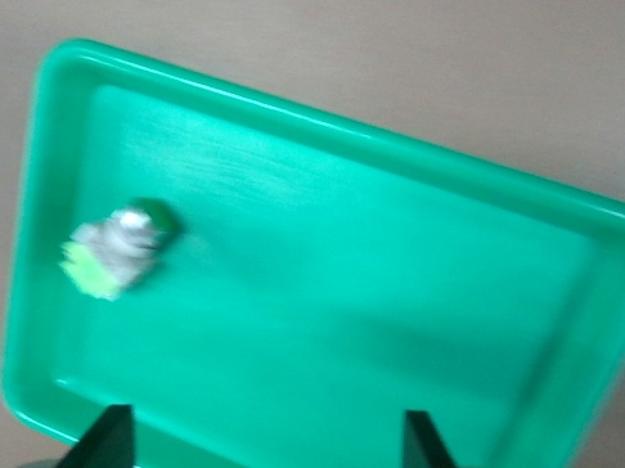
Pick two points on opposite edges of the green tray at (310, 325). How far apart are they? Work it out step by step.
True size ≈ 33.5 cm
Edges: (15, 240), (595, 416)
Size in the image = √((595 - 15)² + (416 - 240)²) = 606 px
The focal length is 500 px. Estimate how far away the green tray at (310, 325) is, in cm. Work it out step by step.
Depth = focal length × true size / size in the image = 500 × 33.5 / 606 = 27.6 cm
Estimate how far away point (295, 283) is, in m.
0.293
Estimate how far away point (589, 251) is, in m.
0.255
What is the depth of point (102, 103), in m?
0.291
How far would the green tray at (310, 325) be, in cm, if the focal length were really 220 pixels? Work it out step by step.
Depth = focal length × true size / size in the image = 220 × 33.5 / 606 = 12.2 cm
